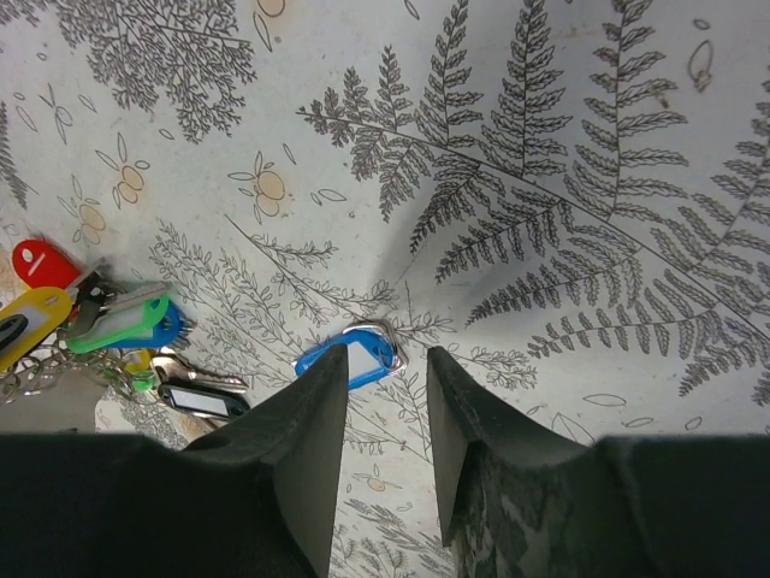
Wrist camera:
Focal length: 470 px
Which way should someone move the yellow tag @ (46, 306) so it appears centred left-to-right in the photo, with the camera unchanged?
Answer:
right
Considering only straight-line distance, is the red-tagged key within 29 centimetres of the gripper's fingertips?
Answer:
yes
